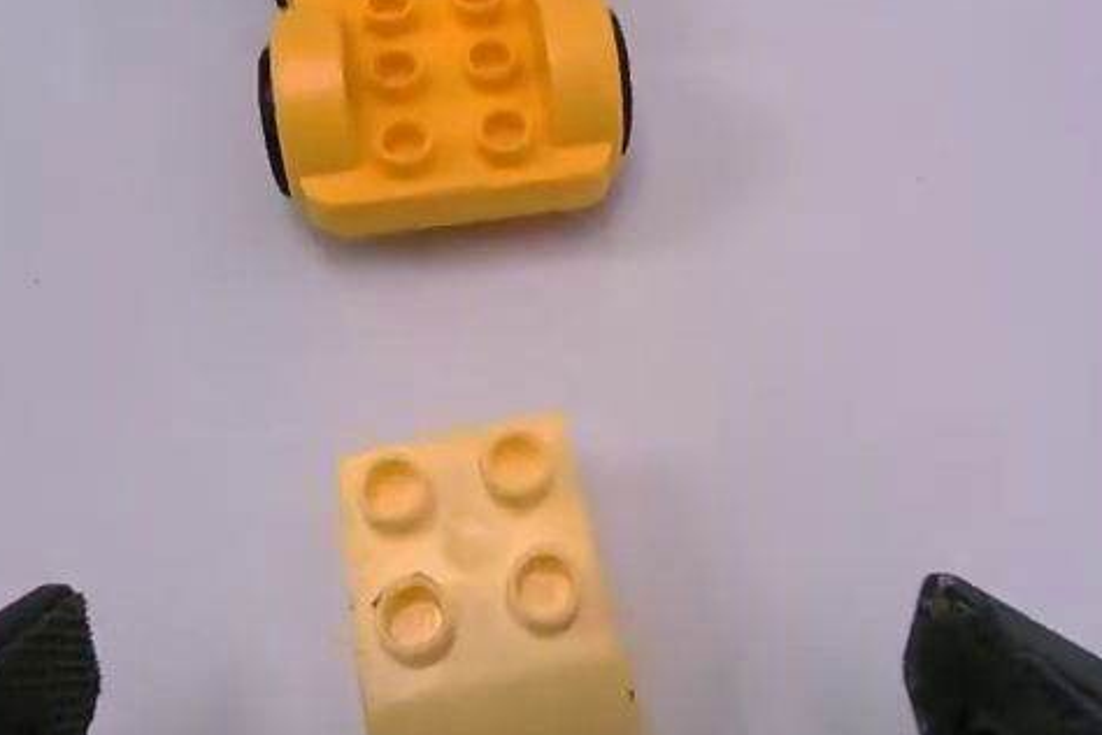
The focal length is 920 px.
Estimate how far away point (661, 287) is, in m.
0.159
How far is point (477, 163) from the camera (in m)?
0.148
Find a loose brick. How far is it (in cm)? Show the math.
Location: (482, 626)
Edge pixels: (355, 659), (611, 600)
Size in the image = sqrt((611 - 355)**2 + (659 - 600)**2) = 263 px
Real size ~ 3.2 cm
Distance = focal length * real size / size in the image = 920 * 3.2 / 263 = 11.2 cm
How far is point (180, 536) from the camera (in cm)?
13.8
